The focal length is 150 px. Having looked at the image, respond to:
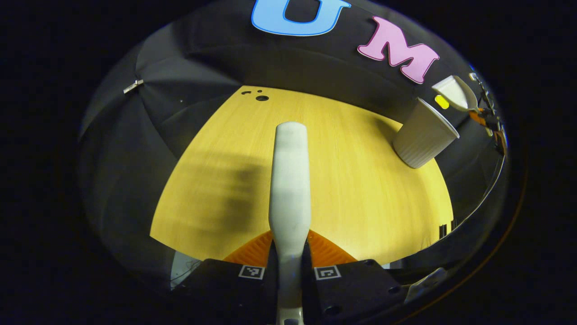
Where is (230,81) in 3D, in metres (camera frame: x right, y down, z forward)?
(-0.282, -0.464, 0.550)

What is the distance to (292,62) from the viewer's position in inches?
17.65

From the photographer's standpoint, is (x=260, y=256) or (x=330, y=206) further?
(x=330, y=206)

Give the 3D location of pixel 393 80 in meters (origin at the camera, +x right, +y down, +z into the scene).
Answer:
(0.477, -0.437, 0.402)

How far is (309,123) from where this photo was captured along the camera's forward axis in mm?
480

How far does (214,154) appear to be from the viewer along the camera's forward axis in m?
0.345

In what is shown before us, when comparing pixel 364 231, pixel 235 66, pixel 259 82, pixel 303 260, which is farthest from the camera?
pixel 259 82

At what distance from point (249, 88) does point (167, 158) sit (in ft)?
1.765

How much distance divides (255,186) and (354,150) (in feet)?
1.078

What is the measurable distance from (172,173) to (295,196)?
35.6 cm

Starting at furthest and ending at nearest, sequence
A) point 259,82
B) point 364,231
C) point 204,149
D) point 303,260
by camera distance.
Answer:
point 259,82, point 204,149, point 364,231, point 303,260

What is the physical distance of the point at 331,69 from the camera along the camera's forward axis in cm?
45.7

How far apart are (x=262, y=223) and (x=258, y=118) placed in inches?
14.56

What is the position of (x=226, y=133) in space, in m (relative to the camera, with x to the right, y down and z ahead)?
(-0.185, -0.110, 0.397)

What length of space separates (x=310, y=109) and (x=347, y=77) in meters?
0.252

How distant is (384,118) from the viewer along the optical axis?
63.7 centimetres

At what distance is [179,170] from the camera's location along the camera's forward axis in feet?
0.976

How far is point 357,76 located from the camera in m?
0.455

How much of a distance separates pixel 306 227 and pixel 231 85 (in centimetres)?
75.3

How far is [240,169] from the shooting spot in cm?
33.0

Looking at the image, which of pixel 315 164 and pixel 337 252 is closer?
pixel 337 252

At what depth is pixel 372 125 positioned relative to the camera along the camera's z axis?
0.556 metres

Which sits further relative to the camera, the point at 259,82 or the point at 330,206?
the point at 259,82
